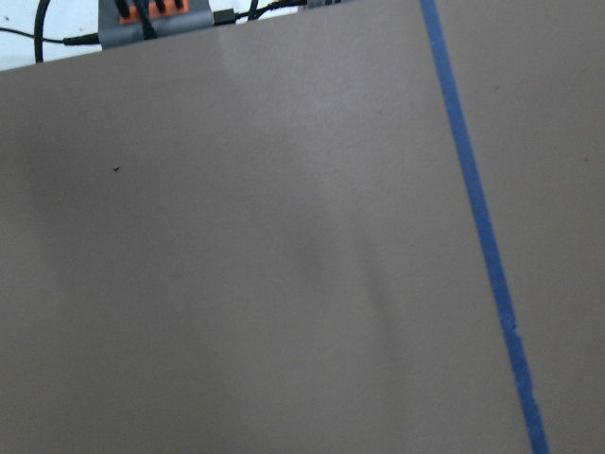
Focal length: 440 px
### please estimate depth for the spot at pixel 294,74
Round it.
I'd say 11 in.

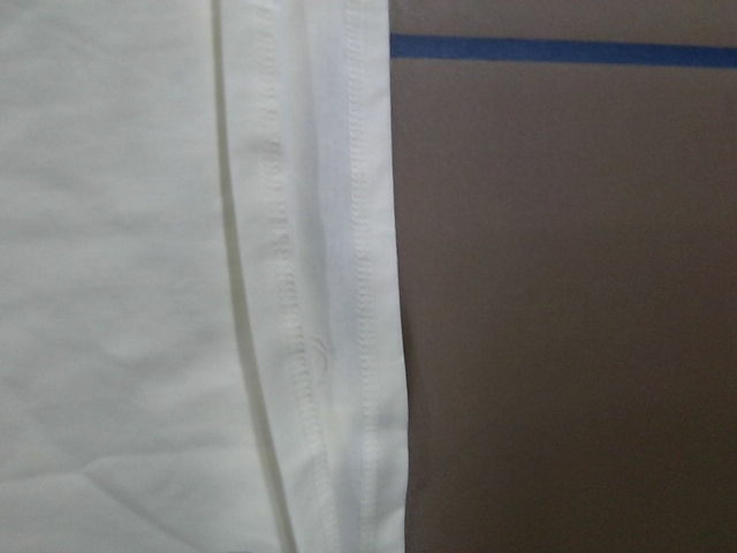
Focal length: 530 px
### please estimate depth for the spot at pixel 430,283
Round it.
I'd say 9 in.

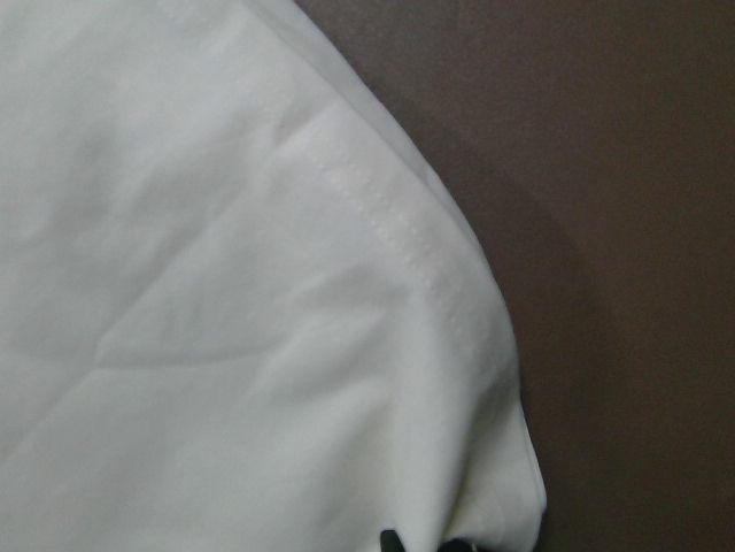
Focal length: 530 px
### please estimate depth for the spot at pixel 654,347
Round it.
I'd say 6 in.

